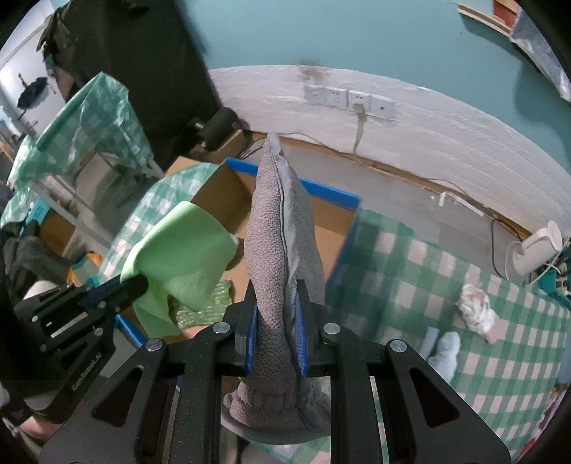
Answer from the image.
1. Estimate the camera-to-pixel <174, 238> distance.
16.4 cm
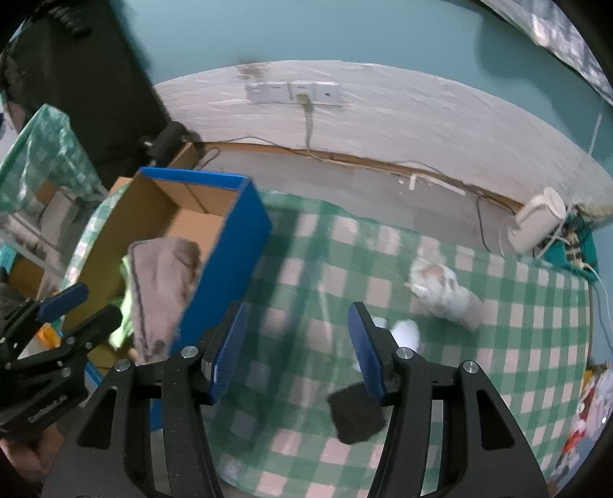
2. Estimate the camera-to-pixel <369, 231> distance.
30.3 cm
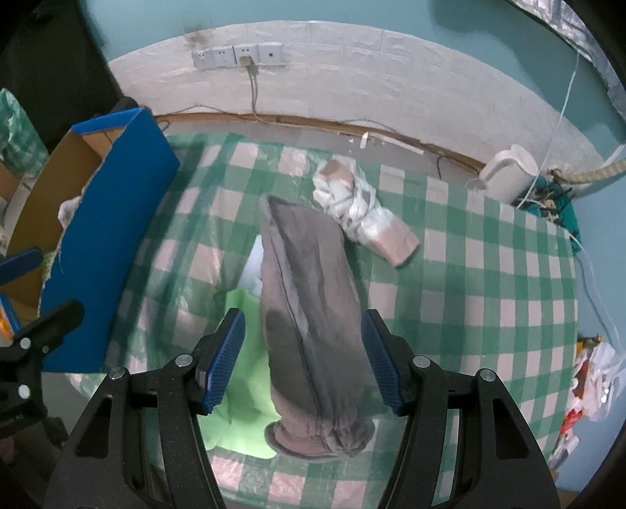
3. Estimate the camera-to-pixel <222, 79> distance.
67.3 cm
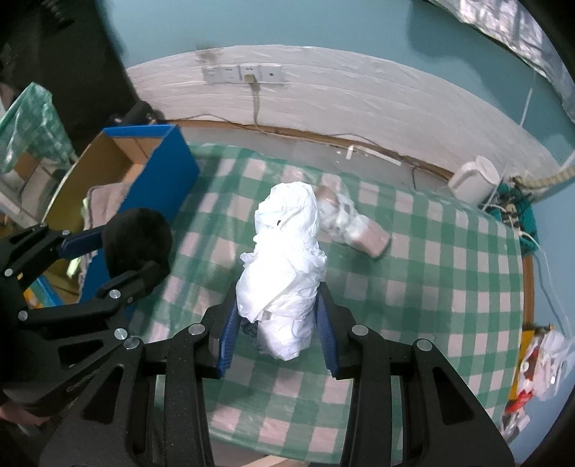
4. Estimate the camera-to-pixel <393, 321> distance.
25.2 cm
